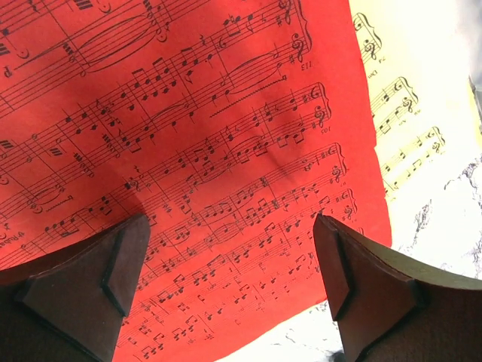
the red sheet @ (189, 150) sideways distance from gripper:
Left: 18 mm.
the red sheet @ (189, 150) offset from the gripper tips along pointing direction:
19 mm.
the yellow sheet @ (407, 113) distance from lens:
164 mm.
lateral gap from the jaws to the yellow sheet @ (407, 113):
Right: 98 mm.
